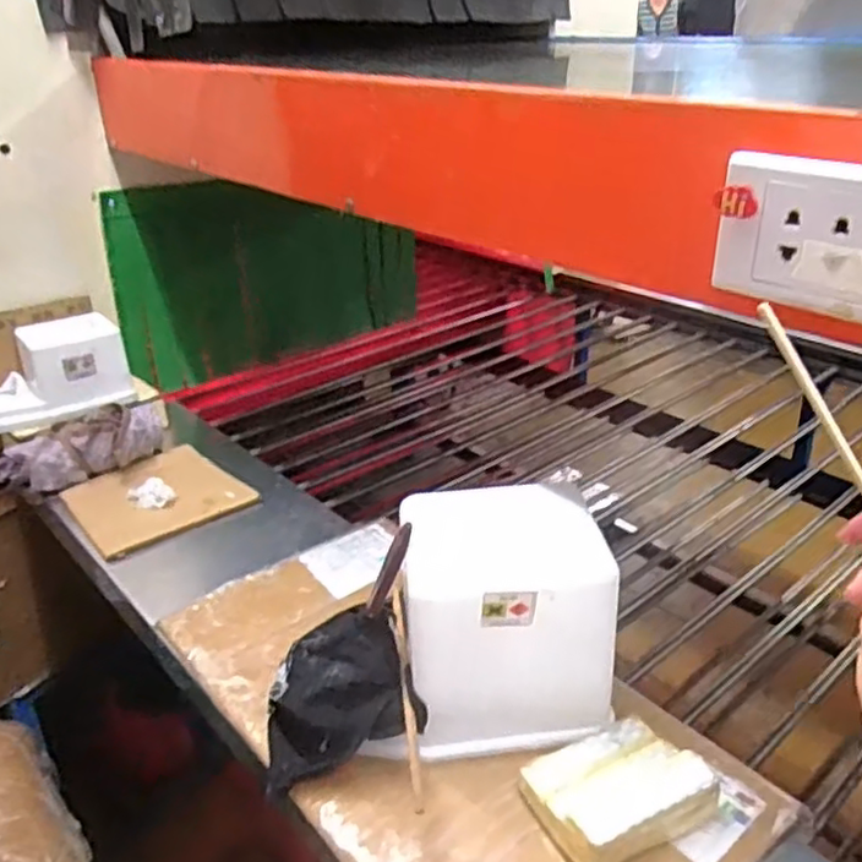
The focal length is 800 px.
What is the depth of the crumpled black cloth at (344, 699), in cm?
61.3
